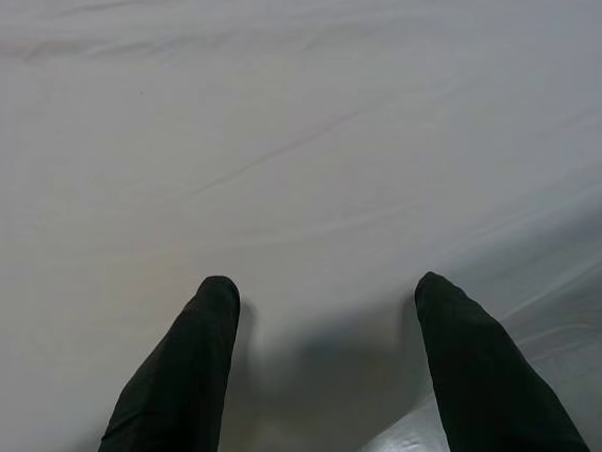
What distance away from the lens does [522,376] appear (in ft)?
0.224

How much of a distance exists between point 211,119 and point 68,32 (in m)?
0.111

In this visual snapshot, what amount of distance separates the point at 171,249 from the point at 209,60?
0.311ft

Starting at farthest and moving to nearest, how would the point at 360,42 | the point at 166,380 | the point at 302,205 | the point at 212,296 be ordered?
the point at 360,42 → the point at 302,205 → the point at 212,296 → the point at 166,380

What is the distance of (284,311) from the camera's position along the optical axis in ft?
0.448

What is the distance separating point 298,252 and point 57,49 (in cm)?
17.6

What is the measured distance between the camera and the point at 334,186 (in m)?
0.162

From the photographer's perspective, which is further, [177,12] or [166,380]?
[177,12]

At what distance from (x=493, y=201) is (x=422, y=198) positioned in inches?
0.94

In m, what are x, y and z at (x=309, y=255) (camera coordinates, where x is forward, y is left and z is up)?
(0.146, -0.003, -0.010)

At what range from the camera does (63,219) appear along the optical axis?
0.543ft

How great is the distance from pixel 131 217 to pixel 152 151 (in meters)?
0.031

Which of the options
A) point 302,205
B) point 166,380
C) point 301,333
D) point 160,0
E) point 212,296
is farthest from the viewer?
point 160,0

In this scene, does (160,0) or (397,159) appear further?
(160,0)

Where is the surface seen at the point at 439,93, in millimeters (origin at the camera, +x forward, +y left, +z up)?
(178, -57, 54)

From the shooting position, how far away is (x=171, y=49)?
20.6 cm

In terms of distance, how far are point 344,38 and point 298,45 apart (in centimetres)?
2.1

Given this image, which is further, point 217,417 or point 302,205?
point 302,205

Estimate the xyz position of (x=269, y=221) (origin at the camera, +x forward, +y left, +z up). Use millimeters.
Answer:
(157, 11, 2)

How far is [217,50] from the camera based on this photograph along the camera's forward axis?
0.201m

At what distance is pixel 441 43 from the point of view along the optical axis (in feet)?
0.617

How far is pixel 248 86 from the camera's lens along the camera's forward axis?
0.188 m

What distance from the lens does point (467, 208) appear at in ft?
0.494
